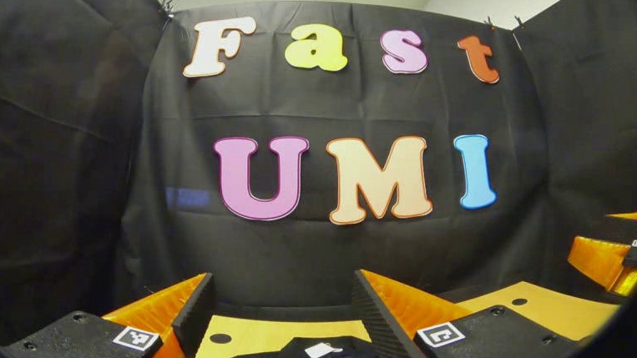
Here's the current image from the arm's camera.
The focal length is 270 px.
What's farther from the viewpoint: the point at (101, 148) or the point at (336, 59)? the point at (336, 59)
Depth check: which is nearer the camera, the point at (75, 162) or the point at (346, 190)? the point at (75, 162)
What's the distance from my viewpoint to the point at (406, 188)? 80.1 centimetres
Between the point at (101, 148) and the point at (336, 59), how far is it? 86.0 centimetres
